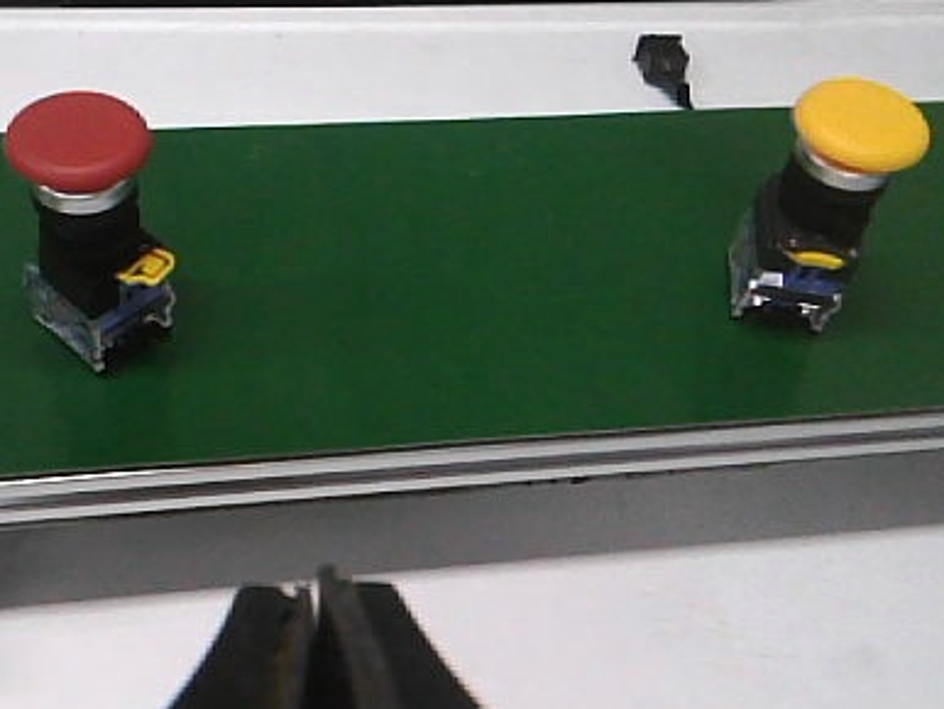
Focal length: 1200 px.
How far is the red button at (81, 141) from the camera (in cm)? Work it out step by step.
True span ≈ 3.8 cm
Endpoints: (6, 141), (152, 141)
Span in pixels = 152 - 6 = 146 px
Distance = focal length * true span / span in pixels = 1200 * 3.8 / 146 = 31.2 cm
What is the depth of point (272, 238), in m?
0.403
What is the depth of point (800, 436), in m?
0.374
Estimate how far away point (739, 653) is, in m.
0.397
